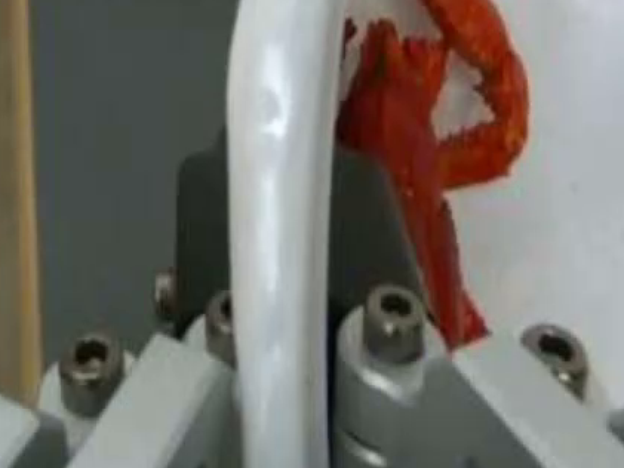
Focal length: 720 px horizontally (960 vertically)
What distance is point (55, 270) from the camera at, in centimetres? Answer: 36.2
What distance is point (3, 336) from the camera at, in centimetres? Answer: 101.5
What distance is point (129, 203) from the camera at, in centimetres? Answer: 39.7
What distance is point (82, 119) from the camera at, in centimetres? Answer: 39.5
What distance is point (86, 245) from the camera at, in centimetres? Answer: 37.6
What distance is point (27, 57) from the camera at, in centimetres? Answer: 38.1
